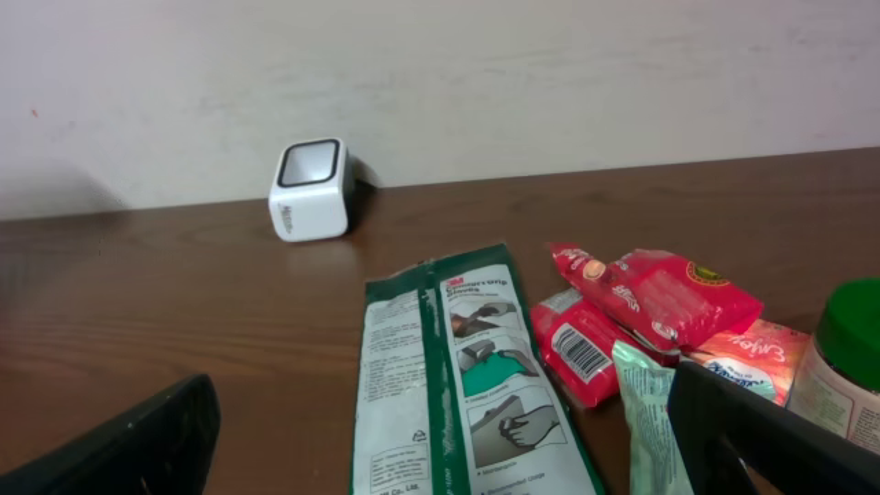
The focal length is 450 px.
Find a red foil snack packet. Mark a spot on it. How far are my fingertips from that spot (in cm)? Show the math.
Where the fingertips would meet: at (435, 409), depth ≈ 9.5 cm
Red foil snack packet: at (579, 334), depth ≈ 29.0 cm
Forward = object depth - fingertip depth = 29.0 - 9.5 = 19.5 cm
Right of the fingertips ≈ 9.4 cm
Down from the fingertips ≈ 2.3 cm
Distance = √(forward² + right² + down²) = √(19.5² + 9.4² + 2.3²) = 21.8 cm
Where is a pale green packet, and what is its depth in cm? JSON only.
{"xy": [649, 446], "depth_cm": 21.9}
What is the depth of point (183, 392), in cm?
8.3
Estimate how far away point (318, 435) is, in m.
0.294
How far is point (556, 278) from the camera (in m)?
0.398
